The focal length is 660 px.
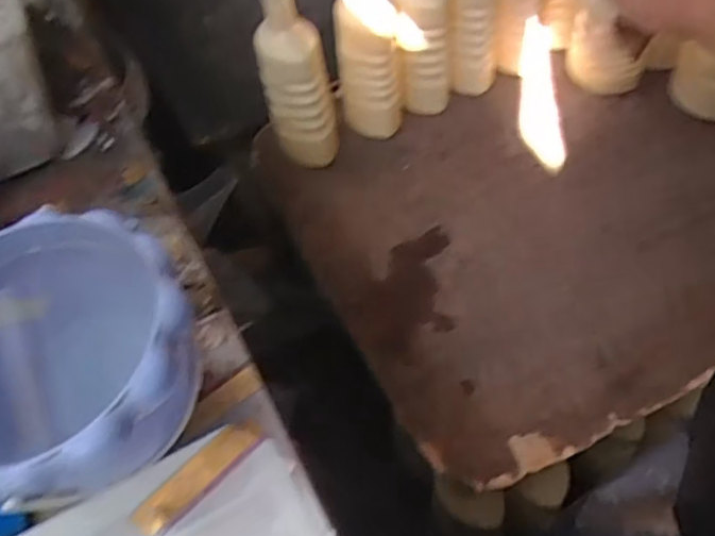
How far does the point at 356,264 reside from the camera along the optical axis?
2.584 feet

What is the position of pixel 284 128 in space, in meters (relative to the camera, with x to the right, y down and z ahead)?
(-0.092, -0.177, 0.833)

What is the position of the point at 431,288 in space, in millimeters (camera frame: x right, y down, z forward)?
(88, 24, 767)

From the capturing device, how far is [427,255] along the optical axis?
0.79 m

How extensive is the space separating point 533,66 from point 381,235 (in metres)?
0.37

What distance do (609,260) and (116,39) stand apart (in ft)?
2.43

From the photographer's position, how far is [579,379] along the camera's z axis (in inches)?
27.07

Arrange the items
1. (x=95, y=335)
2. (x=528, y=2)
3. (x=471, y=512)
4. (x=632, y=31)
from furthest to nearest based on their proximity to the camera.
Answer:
(x=528, y=2) → (x=471, y=512) → (x=632, y=31) → (x=95, y=335)

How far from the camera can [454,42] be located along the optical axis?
87.0 centimetres

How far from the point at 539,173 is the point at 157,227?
1.746 ft

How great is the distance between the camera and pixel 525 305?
73.9 centimetres

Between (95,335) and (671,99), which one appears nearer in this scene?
(95,335)

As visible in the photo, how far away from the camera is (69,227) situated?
382 mm

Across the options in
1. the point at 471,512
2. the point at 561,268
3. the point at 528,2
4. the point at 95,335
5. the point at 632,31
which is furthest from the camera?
the point at 528,2

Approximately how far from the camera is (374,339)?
0.75m

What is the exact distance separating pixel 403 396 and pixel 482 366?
0.302 ft

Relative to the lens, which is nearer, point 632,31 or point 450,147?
point 632,31

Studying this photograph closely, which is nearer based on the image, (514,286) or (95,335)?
(95,335)

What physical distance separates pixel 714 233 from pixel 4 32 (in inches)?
29.10

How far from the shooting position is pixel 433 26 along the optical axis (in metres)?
0.82

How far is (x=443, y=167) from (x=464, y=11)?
0.656 ft

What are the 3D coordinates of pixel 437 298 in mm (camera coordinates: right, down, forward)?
(93, 35, 759)

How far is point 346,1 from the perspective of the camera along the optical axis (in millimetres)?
778
